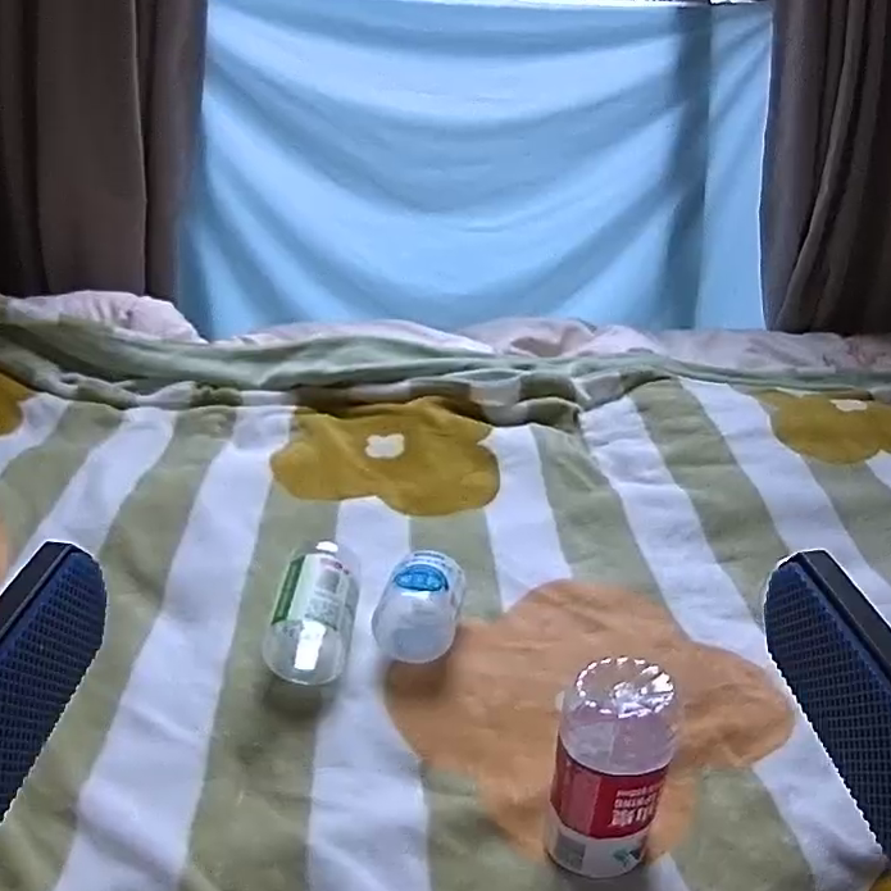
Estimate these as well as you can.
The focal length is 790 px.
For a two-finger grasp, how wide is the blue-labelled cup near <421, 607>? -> 5.8 centimeters
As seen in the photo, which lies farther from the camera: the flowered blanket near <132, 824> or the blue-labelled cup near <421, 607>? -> the blue-labelled cup
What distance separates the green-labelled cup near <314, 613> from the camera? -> 51.2 centimeters
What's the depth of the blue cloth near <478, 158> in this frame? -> 134.5 centimeters
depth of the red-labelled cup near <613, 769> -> 34.1 centimeters
